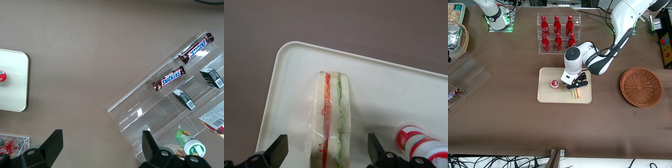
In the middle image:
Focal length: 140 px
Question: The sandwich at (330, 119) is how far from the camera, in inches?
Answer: 6.4 inches.

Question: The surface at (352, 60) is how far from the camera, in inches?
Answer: 9.1 inches.

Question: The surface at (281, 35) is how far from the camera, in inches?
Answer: 9.6 inches.

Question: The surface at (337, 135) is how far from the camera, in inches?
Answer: 6.1 inches.

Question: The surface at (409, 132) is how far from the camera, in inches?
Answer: 8.2 inches.

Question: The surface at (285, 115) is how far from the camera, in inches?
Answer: 9.6 inches.

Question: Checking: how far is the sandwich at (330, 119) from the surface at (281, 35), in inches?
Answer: 7.1 inches.

